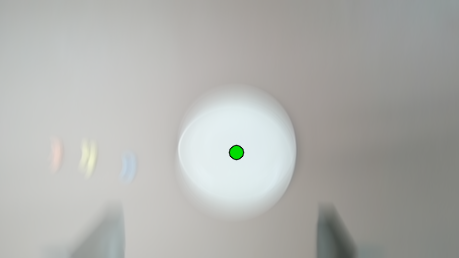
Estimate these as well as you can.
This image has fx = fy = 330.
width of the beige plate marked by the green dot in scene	19.9 cm
